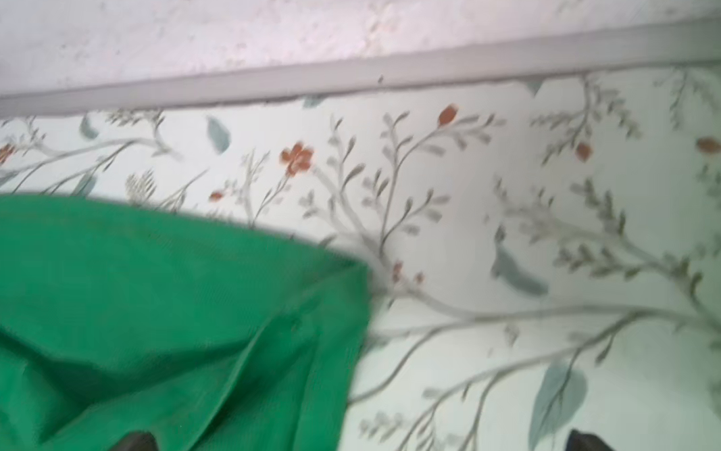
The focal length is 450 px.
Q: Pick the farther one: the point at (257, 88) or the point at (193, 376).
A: the point at (257, 88)
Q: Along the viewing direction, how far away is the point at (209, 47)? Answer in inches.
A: roughly 11.3 in
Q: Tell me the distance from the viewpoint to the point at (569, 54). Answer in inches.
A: roughly 8.2 in
